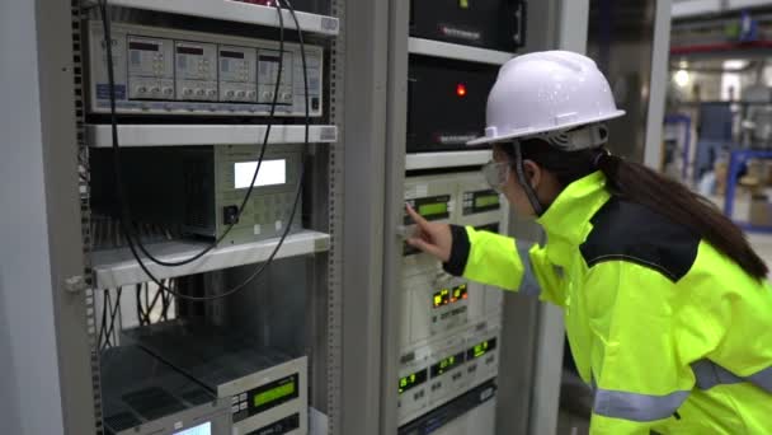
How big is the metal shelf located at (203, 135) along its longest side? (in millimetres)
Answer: 437 millimetres.
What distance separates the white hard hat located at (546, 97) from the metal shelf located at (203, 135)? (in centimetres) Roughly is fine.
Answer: 65 centimetres.
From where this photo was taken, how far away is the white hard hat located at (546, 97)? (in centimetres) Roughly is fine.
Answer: 166 centimetres.
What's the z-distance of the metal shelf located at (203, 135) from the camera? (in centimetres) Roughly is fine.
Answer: 153 centimetres.
